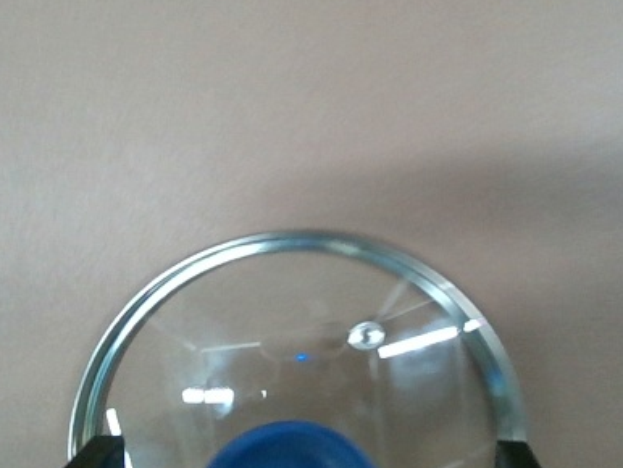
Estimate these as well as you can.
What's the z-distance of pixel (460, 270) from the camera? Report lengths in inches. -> 9.5 inches
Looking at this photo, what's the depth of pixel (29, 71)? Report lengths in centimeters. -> 24.2 centimeters
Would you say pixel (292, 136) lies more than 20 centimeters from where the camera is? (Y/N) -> Y
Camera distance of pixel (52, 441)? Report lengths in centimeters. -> 24.7 centimeters
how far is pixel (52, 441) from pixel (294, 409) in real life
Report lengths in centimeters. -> 9.5 centimeters
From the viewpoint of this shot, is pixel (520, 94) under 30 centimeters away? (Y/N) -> Y
